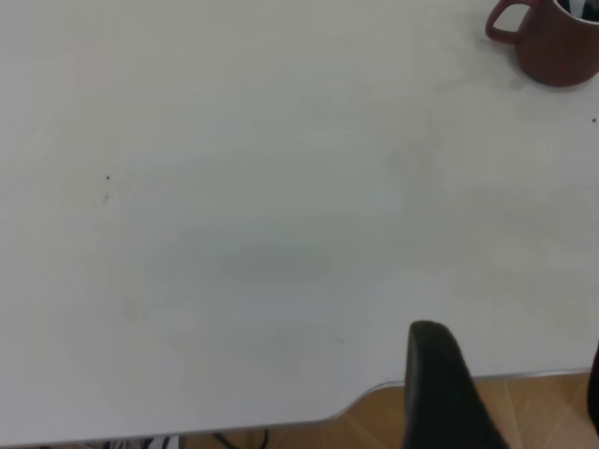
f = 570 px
Out of pixel (15, 181) and pixel (44, 381), closest to the camera is pixel (44, 381).
The depth of pixel (61, 429) is 44.6 cm.
The segment joining pixel (437, 121) and pixel (445, 71) has a length of 6.3 cm.
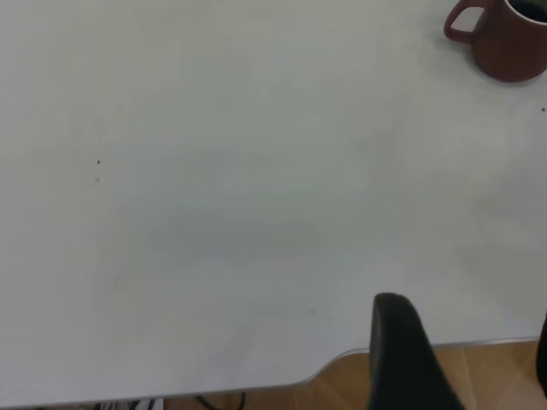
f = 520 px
Out of pixel (425, 299) and pixel (478, 58), closest to the camera is pixel (425, 299).
The depth of pixel (417, 245) is 50.4 cm.
The segment joining pixel (358, 125) and pixel (285, 205) has a length of 12.4 cm.
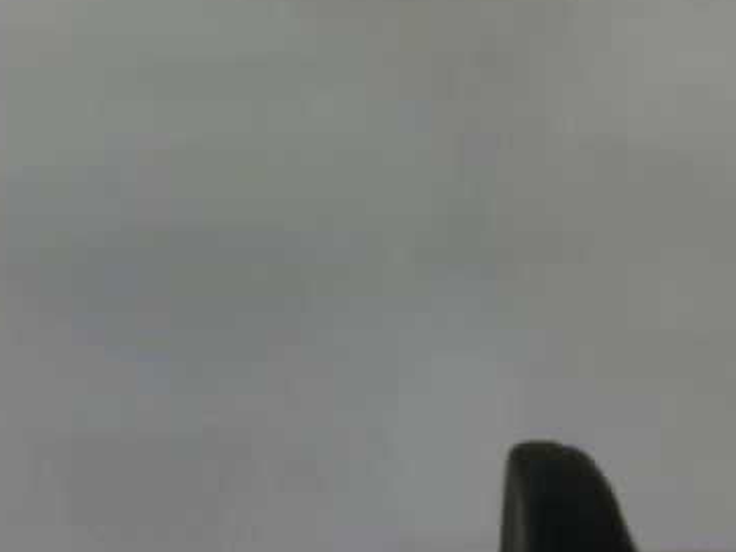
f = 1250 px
Out of pixel (626, 27) and pixel (516, 434), closest to the camera is pixel (516, 434).
The depth of pixel (414, 395) is 49.5 cm.
The segment joining pixel (379, 252) and pixel (414, 395) has a length of 6.2 cm.
